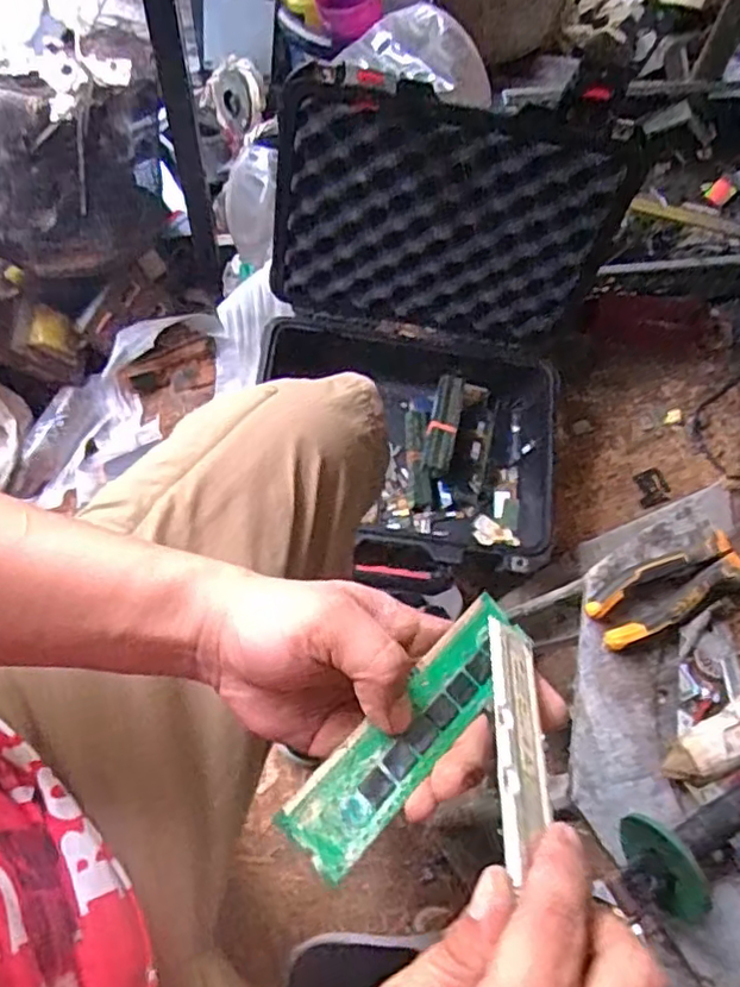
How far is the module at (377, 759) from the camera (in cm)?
29.0
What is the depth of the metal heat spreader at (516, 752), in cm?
27.7
